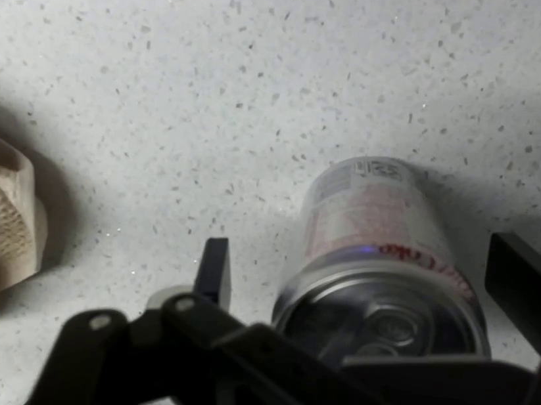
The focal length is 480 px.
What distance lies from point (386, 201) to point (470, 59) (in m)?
0.076

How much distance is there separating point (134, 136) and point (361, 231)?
5.05 inches

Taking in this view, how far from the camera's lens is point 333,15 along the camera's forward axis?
7.65 inches

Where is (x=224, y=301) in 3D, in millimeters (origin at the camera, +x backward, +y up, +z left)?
(-138, -29, 13)

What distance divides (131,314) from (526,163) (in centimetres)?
20.3

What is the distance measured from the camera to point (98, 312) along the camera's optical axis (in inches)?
4.34

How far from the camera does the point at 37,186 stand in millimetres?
238

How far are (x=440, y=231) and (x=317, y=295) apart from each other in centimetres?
5.7

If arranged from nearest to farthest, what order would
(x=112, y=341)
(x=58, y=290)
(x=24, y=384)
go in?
1. (x=112, y=341)
2. (x=58, y=290)
3. (x=24, y=384)

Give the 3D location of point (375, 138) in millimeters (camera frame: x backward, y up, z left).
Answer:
(-208, 27, -45)

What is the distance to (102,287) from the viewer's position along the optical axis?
0.829 ft

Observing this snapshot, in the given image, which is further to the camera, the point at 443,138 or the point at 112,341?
the point at 443,138

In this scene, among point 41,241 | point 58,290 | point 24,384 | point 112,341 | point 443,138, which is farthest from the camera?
point 24,384

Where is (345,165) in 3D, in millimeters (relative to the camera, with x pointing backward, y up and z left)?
(-205, 16, -32)

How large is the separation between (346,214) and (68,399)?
96 millimetres

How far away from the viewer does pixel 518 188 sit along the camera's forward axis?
206 millimetres

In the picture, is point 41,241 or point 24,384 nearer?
point 41,241

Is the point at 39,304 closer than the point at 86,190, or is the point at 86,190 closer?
the point at 86,190

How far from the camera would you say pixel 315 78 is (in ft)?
0.667

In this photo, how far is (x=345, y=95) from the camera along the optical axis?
204 millimetres

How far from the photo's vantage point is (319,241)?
0.145m

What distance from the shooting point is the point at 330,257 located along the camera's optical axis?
0.131 meters

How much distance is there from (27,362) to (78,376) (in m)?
0.221
